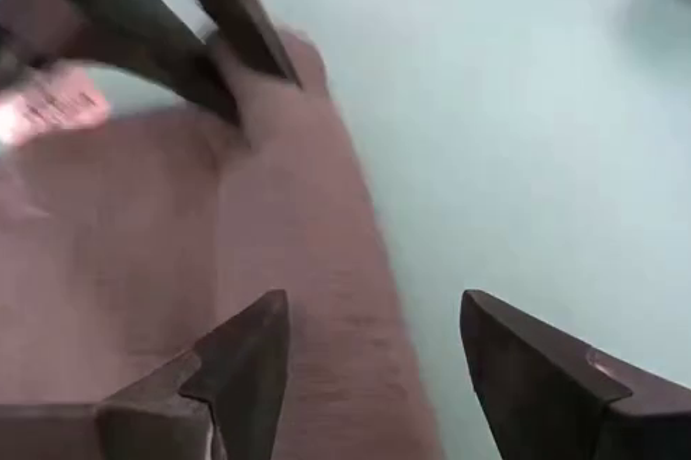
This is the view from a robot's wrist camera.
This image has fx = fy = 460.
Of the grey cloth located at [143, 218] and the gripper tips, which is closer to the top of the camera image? The grey cloth located at [143, 218].
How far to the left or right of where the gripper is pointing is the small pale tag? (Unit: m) 0.139 m left.
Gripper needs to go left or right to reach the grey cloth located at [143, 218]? Left.
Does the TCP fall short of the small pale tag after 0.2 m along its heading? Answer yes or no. No.
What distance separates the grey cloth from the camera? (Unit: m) About 0.198 m.
